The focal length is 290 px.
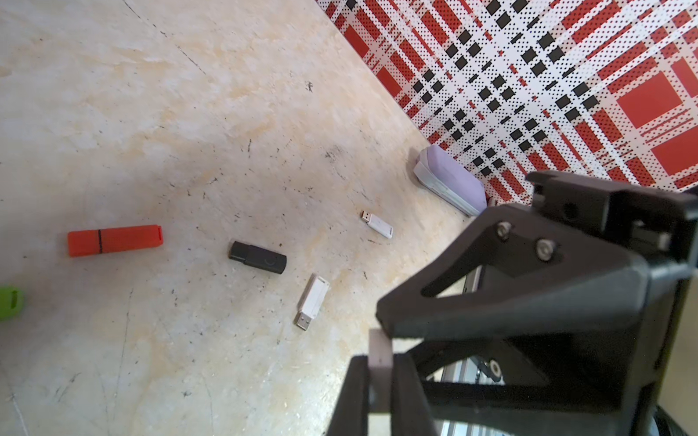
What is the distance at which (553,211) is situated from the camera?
120 mm

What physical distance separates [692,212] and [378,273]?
1.074 feet

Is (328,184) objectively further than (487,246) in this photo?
Yes

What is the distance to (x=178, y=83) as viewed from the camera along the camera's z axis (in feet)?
1.125

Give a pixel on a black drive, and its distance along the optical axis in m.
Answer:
(258, 256), 0.305 m

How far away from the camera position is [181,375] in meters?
0.244

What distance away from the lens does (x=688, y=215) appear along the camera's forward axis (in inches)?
3.26

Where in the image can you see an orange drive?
[114,239]

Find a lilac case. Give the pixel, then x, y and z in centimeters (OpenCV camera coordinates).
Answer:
(449, 186), at (18.9, -5.5, 53.2)

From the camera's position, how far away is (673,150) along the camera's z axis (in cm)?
48.7

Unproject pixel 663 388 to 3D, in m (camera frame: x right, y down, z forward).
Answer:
(0.118, 0.060, 0.102)

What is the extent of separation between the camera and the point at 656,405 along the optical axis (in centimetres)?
10.6

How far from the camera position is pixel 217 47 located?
1.298 feet

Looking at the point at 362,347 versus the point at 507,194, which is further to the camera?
the point at 507,194

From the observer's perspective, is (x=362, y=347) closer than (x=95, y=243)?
No

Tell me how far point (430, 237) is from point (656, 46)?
0.483 metres

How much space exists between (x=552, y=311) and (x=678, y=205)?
0.053 meters

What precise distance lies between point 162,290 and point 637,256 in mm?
299

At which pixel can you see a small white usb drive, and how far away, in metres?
[379, 341], 0.098 metres

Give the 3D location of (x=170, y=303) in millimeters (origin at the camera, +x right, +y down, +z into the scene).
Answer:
(-142, 64, 258)

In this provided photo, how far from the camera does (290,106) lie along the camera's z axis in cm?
43.0
